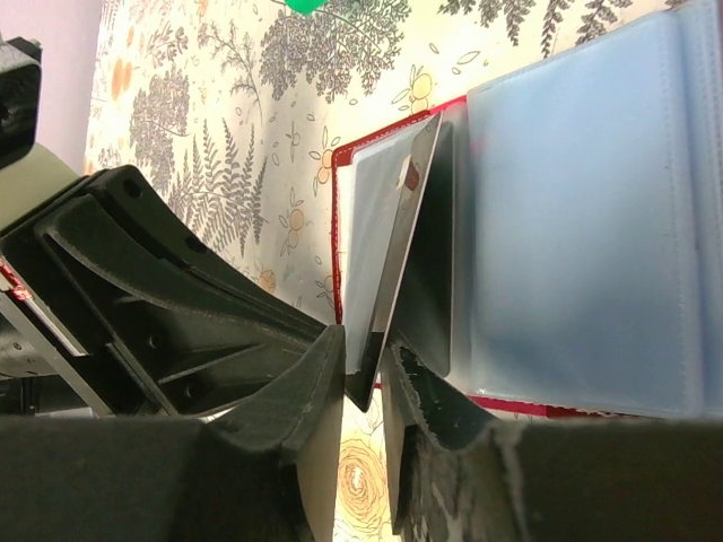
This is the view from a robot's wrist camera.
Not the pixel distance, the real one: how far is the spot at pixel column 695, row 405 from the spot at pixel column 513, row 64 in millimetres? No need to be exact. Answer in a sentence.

Going straight from the spot at pixel column 695, row 405 to the spot at pixel column 513, row 64 covers 111 mm.

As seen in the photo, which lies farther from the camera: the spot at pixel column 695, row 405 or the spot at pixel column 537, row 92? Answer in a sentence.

Of the two, the spot at pixel column 695, row 405 and the spot at pixel column 537, row 92, the farther is the spot at pixel column 537, row 92.

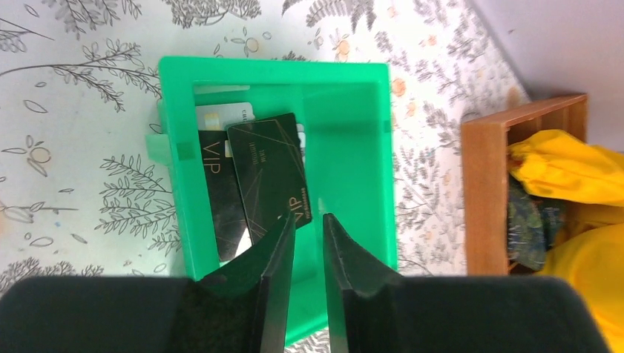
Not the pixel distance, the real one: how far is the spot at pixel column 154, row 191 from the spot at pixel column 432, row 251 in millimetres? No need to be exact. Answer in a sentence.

Going straight from the spot at pixel column 154, row 191 to the spot at pixel column 432, row 251 covers 293 mm.

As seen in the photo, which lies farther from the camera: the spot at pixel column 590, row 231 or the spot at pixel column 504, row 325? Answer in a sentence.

Of the two, the spot at pixel column 590, row 231 and the spot at pixel column 504, row 325, the farther is the spot at pixel column 590, row 231.

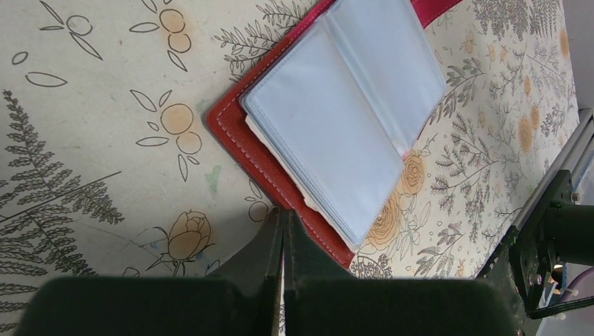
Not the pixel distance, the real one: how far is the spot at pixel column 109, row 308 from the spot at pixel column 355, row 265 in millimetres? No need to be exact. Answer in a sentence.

Going straight from the spot at pixel column 109, row 308 to the spot at pixel column 355, row 265 covers 166 mm.

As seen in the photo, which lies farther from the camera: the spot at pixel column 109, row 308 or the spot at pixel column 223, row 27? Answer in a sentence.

Of the two, the spot at pixel column 109, row 308 and the spot at pixel column 223, row 27, the farther is the spot at pixel column 223, row 27.

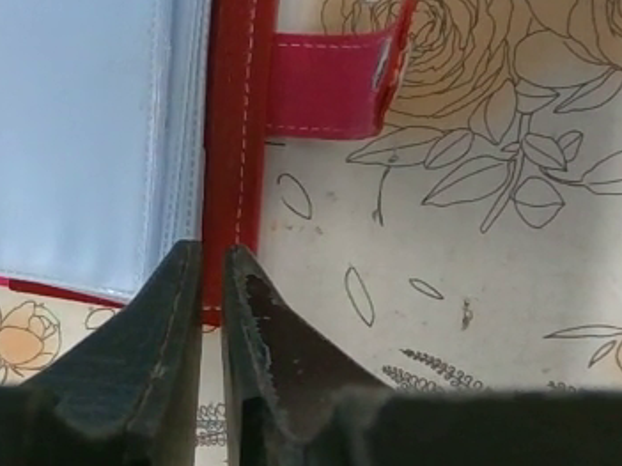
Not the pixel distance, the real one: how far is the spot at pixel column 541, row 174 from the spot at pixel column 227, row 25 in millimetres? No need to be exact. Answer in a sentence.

Going straight from the spot at pixel column 541, row 174 to the spot at pixel column 227, row 25 covers 68 mm.

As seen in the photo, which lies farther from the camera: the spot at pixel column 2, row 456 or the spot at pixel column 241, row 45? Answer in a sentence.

Of the two, the spot at pixel column 2, row 456 and the spot at pixel column 241, row 45, the farther is the spot at pixel column 241, row 45.

